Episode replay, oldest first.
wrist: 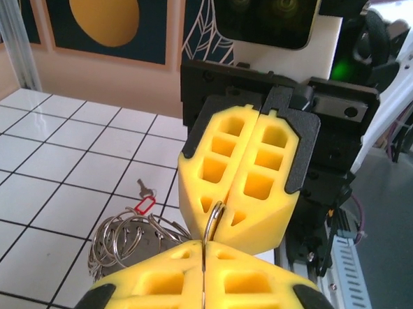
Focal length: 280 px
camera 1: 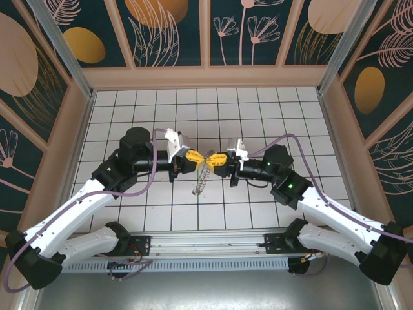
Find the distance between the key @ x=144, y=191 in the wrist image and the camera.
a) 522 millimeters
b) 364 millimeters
a)
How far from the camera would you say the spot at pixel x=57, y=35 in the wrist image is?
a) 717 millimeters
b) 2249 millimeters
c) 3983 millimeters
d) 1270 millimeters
a)
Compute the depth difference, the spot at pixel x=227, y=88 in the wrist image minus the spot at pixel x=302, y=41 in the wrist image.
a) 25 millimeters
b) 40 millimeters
a)
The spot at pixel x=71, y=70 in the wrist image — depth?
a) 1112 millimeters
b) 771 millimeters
b)
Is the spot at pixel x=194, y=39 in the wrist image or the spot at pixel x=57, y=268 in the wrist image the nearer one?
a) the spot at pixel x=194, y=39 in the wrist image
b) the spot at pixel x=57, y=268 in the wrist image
b)
